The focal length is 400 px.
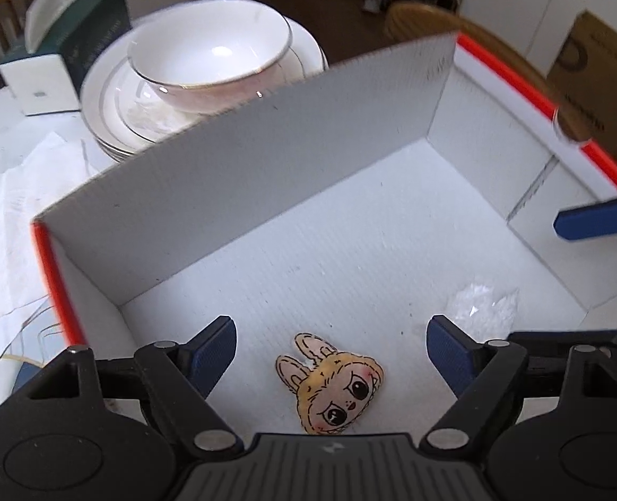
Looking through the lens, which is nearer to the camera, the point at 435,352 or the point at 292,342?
the point at 435,352

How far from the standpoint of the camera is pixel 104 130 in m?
0.253

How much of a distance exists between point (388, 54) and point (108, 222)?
17.9 cm

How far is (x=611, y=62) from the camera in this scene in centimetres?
102.1

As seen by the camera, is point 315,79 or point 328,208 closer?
point 315,79

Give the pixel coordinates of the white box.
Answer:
[251, 161]

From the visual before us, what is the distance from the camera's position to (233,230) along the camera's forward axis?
25.5 centimetres

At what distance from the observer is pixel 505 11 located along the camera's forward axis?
54.29 inches

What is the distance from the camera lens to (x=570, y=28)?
1.174 meters

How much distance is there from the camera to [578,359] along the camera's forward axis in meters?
0.081

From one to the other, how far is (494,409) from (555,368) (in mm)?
33

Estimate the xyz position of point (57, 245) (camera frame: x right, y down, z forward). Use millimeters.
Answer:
(-118, -1, 160)

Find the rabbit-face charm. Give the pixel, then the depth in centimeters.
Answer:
[331, 392], 19.4 centimeters

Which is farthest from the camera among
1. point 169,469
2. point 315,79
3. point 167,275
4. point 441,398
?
point 167,275

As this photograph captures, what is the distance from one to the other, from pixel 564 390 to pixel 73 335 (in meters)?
0.152

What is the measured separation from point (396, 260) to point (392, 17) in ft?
1.136

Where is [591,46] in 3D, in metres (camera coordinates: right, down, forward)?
(1.041, -0.747, 1.049)

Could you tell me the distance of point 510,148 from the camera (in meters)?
0.242

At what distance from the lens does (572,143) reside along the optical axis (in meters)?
0.196
